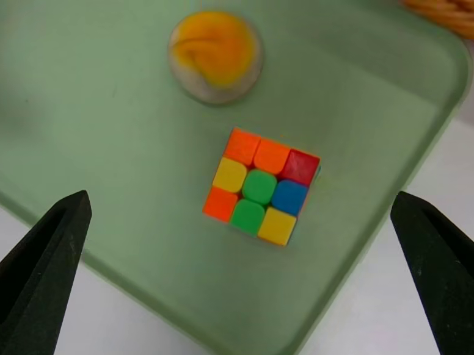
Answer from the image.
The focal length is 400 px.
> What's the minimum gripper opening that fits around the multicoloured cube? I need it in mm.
55 mm
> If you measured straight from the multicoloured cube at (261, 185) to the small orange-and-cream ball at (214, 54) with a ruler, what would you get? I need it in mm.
93 mm
